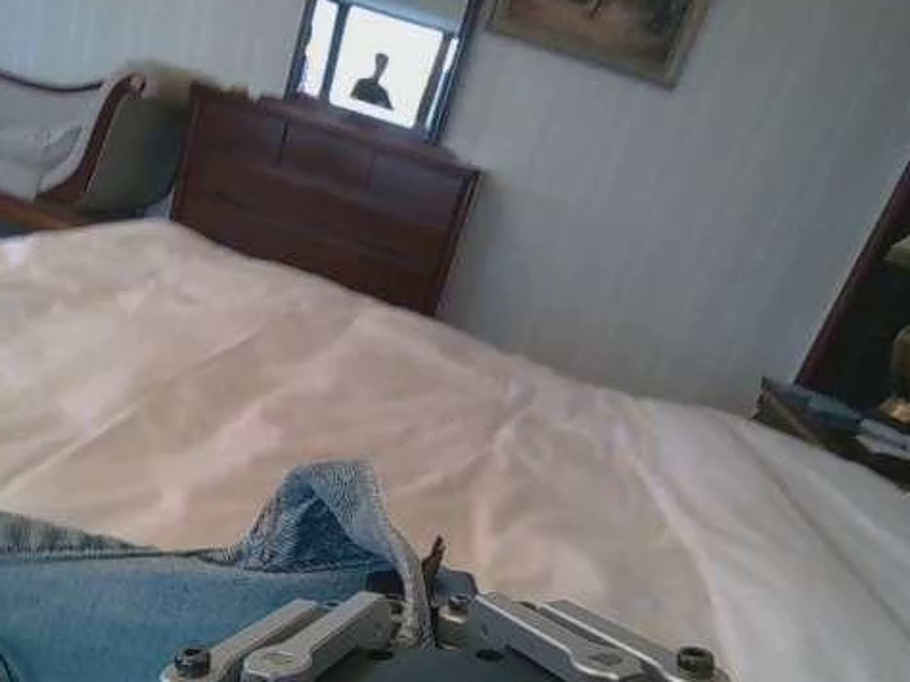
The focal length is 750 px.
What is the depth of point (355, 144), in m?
2.800
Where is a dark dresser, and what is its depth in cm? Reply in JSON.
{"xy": [361, 205], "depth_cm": 285.9}
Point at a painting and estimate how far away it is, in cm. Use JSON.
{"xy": [625, 8], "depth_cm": 289.6}
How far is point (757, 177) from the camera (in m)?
3.009
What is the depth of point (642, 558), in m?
0.751
